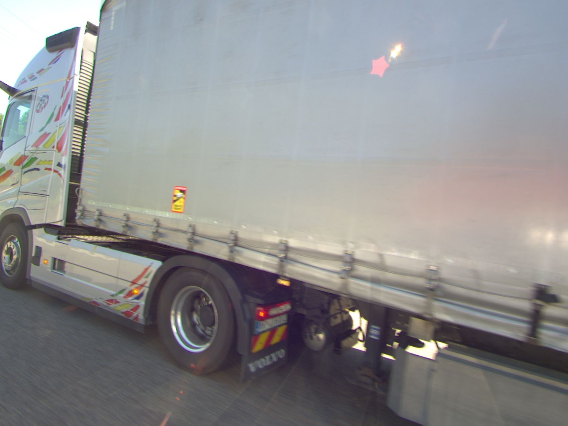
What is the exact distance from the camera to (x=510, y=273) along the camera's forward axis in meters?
1.94

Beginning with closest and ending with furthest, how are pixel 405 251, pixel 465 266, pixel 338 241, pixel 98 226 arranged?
1. pixel 465 266
2. pixel 405 251
3. pixel 338 241
4. pixel 98 226

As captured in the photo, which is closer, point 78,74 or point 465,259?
point 465,259

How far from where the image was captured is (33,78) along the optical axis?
493cm

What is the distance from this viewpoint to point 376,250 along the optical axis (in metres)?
2.28

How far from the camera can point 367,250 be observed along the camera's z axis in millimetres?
2339

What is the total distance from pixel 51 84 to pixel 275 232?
4.51m

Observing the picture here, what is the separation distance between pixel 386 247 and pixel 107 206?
3138 mm

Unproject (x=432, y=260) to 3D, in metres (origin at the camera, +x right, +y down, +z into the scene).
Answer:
(0.90, 0.28, 2.14)

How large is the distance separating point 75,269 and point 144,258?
103 cm

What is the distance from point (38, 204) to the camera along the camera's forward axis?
16.1 feet

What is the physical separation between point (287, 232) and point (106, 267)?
94.9 inches

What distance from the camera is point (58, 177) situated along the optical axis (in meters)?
4.65

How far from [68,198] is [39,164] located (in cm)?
102

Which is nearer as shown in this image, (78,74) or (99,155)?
(99,155)

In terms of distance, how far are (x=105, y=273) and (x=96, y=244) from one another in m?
0.40

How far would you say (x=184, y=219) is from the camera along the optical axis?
133 inches

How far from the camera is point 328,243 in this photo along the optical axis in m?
2.51

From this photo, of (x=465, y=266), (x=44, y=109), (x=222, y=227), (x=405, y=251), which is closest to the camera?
(x=465, y=266)

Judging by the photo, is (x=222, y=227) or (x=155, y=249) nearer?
(x=222, y=227)

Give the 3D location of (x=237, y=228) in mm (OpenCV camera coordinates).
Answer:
(-399, 131, 3005)

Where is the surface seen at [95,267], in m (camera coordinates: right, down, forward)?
(-2.18, 0.61, 4.03)

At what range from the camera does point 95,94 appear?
4.45 meters
